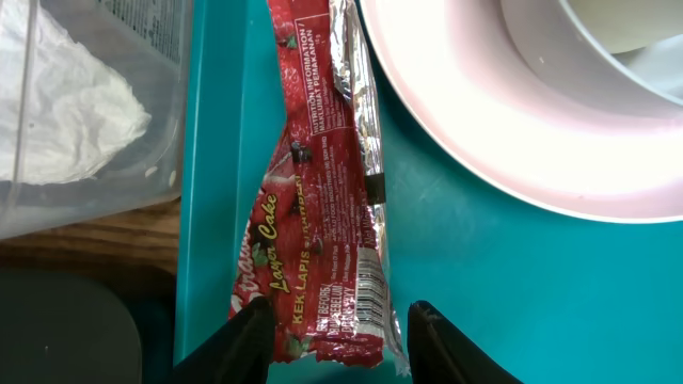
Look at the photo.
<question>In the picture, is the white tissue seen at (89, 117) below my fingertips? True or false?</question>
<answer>False.</answer>
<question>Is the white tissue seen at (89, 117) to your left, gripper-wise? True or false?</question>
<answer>True</answer>
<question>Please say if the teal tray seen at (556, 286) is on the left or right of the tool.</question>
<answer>Hmm, right.</answer>
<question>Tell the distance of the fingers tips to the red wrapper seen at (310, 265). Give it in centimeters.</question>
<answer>About 4.3 centimeters straight-line.</answer>
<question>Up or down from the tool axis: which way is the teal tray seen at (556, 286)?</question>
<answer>Shift down.</answer>
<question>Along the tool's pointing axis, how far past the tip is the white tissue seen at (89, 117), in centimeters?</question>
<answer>5.9 centimeters.</answer>
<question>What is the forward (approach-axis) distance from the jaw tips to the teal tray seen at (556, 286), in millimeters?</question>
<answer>Roughly 39 millimeters ahead of the tips.</answer>
